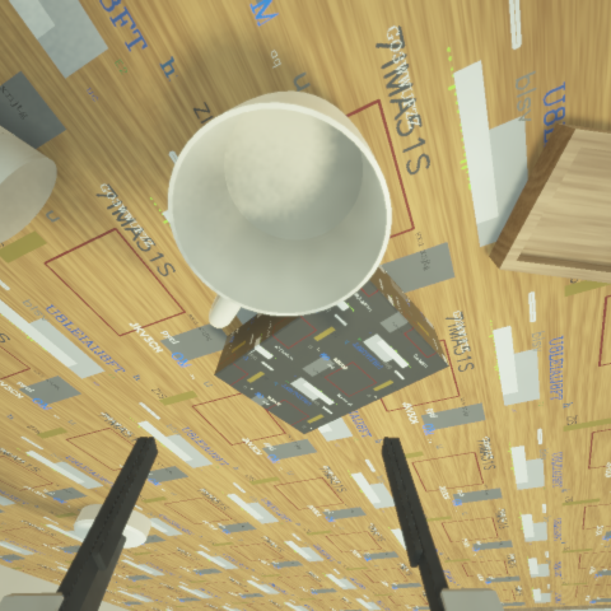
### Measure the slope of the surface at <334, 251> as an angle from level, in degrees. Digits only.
87

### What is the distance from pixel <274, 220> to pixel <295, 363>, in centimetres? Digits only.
8.0

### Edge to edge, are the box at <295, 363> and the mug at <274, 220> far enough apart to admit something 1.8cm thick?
No.

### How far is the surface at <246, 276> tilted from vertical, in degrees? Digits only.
1

